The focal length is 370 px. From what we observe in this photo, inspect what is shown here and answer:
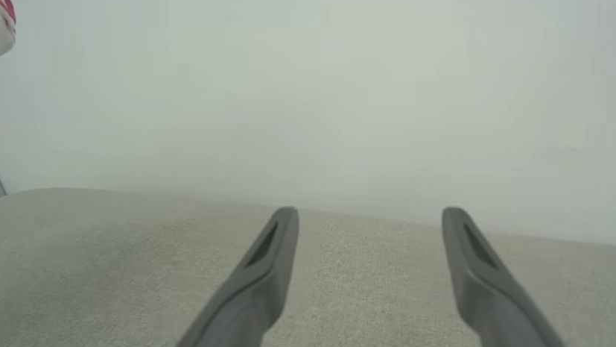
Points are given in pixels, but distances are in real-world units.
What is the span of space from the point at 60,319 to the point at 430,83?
0.534 meters

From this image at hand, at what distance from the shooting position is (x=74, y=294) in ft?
1.263

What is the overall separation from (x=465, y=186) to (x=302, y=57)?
0.344m

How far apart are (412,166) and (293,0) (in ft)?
1.057

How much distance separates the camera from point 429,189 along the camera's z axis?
0.614 meters

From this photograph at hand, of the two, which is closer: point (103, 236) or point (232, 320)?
point (232, 320)

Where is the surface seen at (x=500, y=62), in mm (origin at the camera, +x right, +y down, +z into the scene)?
(280, -165, 506)

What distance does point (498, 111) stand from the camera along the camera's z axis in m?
0.529

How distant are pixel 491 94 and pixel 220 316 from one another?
0.558 meters

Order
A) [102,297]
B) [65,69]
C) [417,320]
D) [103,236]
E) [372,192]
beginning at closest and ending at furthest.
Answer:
1. [417,320]
2. [102,297]
3. [103,236]
4. [372,192]
5. [65,69]

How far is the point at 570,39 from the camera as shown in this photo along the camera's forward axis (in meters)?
0.463

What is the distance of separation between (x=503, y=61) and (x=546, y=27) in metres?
0.070

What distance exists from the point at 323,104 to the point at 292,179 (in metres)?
0.160

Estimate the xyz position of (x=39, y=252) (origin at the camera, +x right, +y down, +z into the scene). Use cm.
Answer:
(-31.7, 9.4, 46.9)

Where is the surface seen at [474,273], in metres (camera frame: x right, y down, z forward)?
(0.037, 0.022, 0.076)

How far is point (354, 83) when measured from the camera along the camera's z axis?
595 mm

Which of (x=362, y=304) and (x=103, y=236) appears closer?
(x=362, y=304)

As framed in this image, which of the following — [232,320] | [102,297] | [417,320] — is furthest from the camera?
[102,297]

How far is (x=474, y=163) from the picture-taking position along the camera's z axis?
1.865 feet

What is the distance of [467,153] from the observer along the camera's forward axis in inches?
22.34

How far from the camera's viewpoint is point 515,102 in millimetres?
515

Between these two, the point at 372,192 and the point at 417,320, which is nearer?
the point at 417,320

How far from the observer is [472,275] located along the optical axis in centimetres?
7.5
